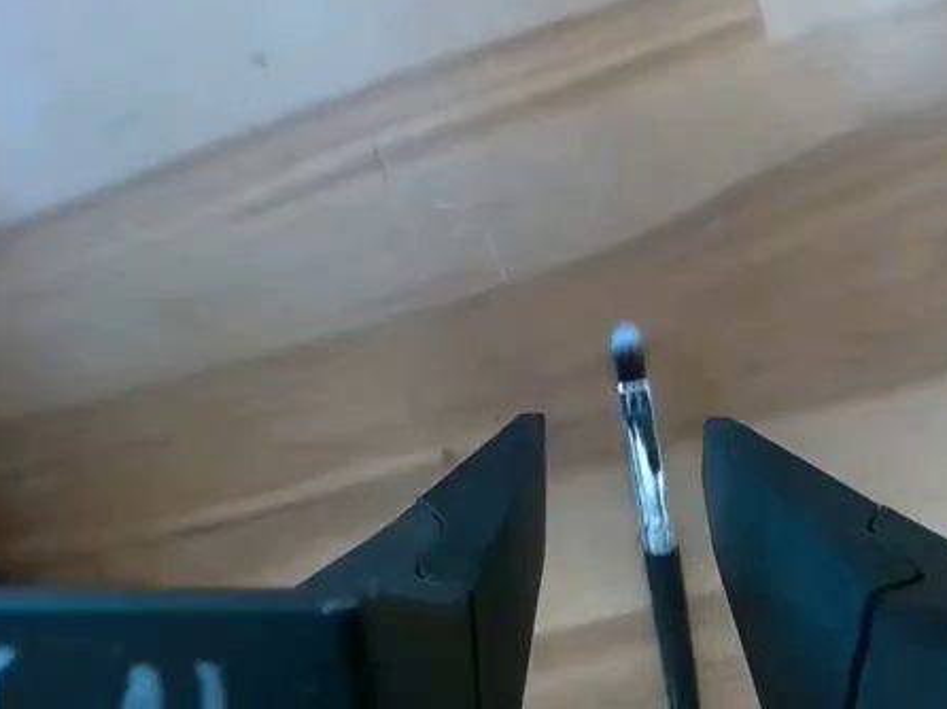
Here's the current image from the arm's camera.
Camera-to-thin silver-ferruled brush at (x=644, y=474) range? Answer in a sentence.

From where the picture was taken, the thin silver-ferruled brush at (x=644, y=474) is about 115 mm away.

From the wrist cam's point of view, where is the thin silver-ferruled brush at (x=644, y=474) relative to the gripper's aim, horizontally and vertically? Answer in a sentence.

Relative to where the gripper currently aims, the thin silver-ferruled brush at (x=644, y=474) lies 2 mm right and 6 mm down.

